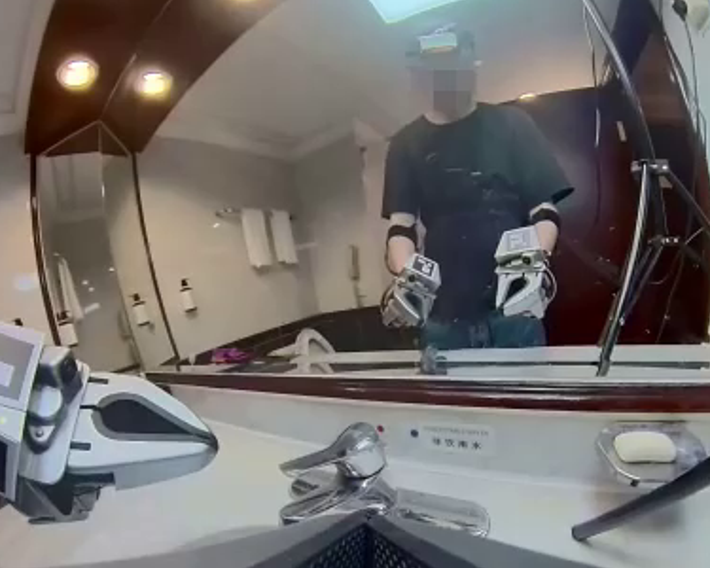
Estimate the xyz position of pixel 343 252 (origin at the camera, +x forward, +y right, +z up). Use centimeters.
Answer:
(207.5, -8.0, 22.2)

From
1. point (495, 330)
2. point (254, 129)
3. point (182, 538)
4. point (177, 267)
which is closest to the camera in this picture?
point (182, 538)

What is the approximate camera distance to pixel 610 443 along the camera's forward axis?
182 mm

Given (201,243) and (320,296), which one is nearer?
(201,243)

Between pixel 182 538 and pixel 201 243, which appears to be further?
pixel 201 243

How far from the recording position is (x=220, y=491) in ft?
1.136

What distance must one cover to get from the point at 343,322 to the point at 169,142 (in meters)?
1.595

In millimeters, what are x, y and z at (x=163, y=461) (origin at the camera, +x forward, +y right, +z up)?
(144, -129, -107)

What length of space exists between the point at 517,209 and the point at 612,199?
2.108ft

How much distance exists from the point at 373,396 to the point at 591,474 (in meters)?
0.289

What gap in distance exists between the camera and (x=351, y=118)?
6.610 feet

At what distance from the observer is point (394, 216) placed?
0.960 m

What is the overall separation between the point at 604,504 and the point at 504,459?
0.129 meters

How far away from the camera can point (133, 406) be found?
0.179m

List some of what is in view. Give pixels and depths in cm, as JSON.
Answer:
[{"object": "faucet", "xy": [353, 470], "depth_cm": 24.5}]

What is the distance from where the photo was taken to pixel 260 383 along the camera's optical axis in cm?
49.9

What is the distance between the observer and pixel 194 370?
0.695m

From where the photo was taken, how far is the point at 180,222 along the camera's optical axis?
1475 millimetres
